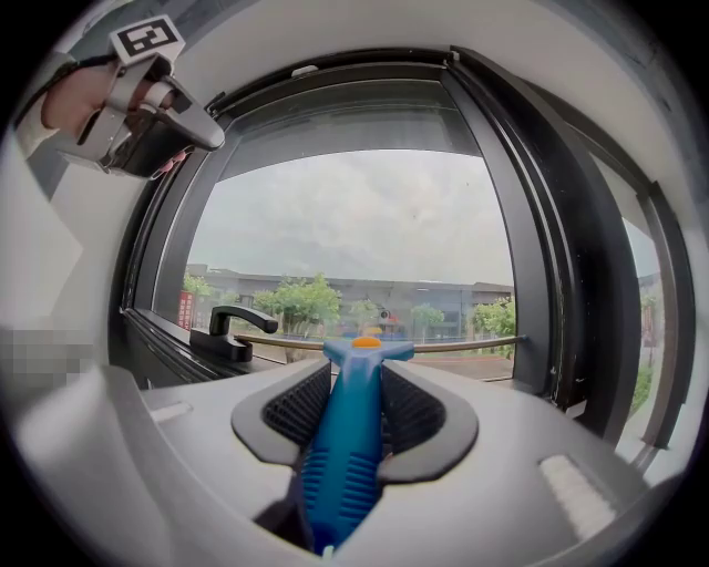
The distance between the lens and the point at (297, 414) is 2.5 inches.
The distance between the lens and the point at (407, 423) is 2.6 inches.
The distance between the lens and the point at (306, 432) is 2.7 inches.
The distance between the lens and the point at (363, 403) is 3.1 inches.
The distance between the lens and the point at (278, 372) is 2.8 inches.
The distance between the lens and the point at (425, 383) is 2.5 inches.
